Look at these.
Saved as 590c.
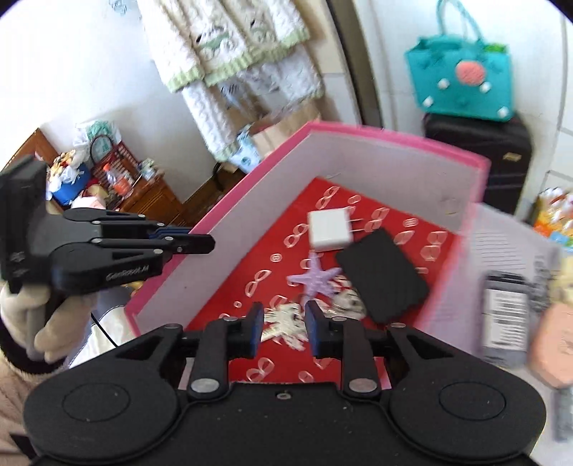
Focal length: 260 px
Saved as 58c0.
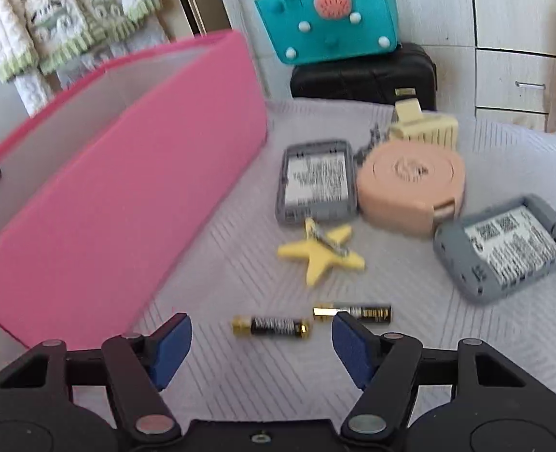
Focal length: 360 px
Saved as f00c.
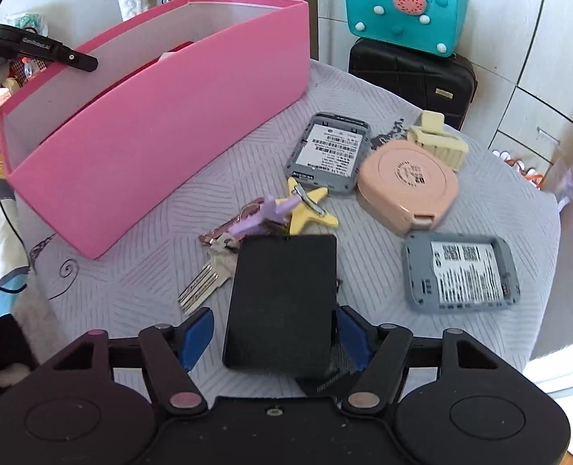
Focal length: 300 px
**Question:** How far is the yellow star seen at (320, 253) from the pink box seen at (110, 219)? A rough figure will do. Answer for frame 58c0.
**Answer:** 13 centimetres.

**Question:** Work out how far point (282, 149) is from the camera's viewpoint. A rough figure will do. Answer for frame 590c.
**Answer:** 28 centimetres.

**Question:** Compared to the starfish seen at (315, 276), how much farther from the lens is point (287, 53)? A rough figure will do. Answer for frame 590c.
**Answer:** 58 centimetres.

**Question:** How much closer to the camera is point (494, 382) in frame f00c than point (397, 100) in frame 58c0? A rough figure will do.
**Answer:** 73 centimetres.

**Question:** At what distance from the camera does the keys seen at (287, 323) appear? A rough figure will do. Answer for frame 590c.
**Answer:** 25 centimetres.

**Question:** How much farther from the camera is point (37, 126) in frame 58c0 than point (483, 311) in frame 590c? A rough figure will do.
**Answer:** 11 centimetres.

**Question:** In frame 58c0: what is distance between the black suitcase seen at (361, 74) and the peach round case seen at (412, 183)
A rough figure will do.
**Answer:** 65 centimetres.

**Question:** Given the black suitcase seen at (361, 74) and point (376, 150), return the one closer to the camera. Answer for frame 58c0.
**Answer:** Point (376, 150).

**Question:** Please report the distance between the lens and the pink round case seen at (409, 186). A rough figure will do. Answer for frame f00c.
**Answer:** 21 centimetres.

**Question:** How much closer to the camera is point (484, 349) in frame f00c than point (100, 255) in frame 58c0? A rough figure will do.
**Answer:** 12 centimetres.

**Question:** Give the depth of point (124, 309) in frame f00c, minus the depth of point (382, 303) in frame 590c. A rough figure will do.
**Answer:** -3 centimetres.

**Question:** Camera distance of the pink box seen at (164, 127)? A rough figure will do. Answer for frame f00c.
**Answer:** 19 centimetres.

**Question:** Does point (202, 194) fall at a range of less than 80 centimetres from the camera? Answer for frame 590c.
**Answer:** No.

